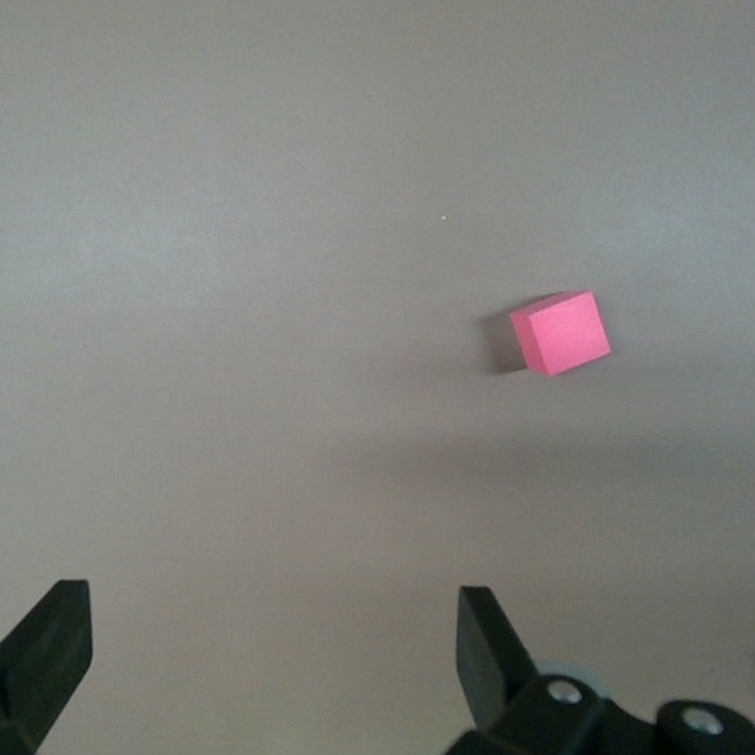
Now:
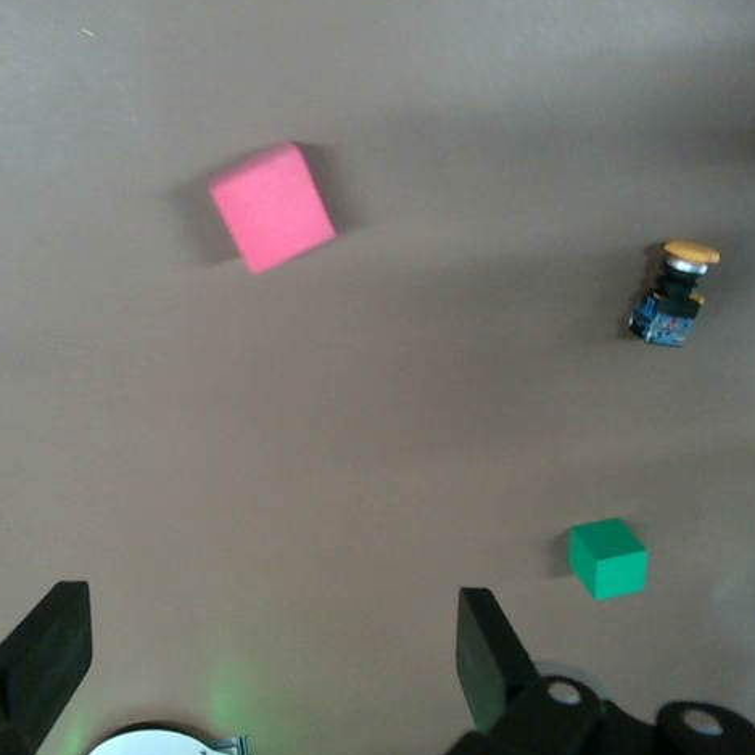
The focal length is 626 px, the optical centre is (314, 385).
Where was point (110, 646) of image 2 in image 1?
[356, 702]
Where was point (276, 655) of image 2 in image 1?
hidden
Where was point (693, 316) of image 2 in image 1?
out of view
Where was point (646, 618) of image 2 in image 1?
out of view
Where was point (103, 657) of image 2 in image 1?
[348, 713]
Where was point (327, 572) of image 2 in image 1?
[557, 653]
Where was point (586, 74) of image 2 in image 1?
out of view
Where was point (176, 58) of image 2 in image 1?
[496, 235]
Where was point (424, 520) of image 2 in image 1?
[647, 612]
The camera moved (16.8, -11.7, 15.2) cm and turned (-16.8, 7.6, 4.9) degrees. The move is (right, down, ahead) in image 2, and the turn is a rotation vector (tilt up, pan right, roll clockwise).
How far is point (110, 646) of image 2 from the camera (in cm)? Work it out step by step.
Match in image 1: (356, 702)
Lens distortion: small
With the camera's turn undone = (356, 702) rotated by (16.8, -7.6, -4.9) degrees = (289, 495)
Shift in x = 289 - 110 = 179 px
Pixels from centre = 289 - 314 = -25 px
Depth = (focal length · move right - pixels from centre · move ahead) / shift = (626 · 16.8 - (-25) · 15.2) / 179 = (10516.8 - (-380)) / 179 = 10896.8 / 179 = 60.9 cm
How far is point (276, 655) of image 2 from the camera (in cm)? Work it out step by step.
Match in image 1: hidden, so can't triangulate
Depth ≈ 63.0 cm
